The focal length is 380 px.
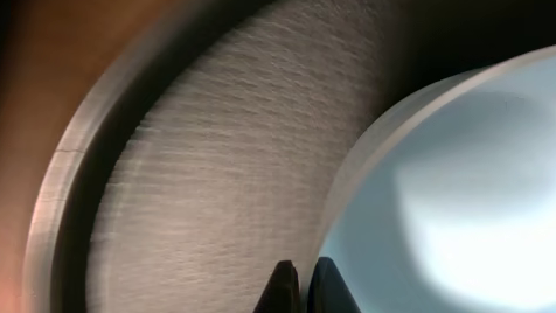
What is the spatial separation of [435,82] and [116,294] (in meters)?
0.158

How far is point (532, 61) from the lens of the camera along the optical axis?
113 mm

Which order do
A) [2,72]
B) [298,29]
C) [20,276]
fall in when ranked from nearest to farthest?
[298,29] < [2,72] < [20,276]

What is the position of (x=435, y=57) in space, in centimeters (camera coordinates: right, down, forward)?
(5.1, -3.2, 11.9)

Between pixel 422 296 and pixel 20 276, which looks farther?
pixel 20 276

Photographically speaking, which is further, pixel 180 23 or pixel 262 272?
pixel 262 272

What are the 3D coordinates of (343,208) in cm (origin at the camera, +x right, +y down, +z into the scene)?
(2.4, 1.9, 13.5)

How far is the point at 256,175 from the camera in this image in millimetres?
143

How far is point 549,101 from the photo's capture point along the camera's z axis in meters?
0.118

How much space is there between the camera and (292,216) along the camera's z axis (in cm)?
14.6

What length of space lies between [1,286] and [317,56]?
0.182 meters

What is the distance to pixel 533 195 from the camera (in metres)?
0.130

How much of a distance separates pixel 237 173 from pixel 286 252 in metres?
0.038

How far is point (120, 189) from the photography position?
153 mm

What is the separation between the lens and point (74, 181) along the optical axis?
14.9 cm

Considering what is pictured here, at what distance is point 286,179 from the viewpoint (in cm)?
14.1

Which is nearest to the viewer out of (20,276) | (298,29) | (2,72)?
(298,29)

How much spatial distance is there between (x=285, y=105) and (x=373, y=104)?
1.19 inches

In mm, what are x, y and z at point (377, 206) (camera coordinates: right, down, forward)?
(36, 18, 135)

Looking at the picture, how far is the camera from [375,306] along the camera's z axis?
5.46 inches

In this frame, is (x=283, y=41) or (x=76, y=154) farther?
(x=76, y=154)

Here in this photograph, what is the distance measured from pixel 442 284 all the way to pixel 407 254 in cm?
1.9

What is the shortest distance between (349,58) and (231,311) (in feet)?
0.379
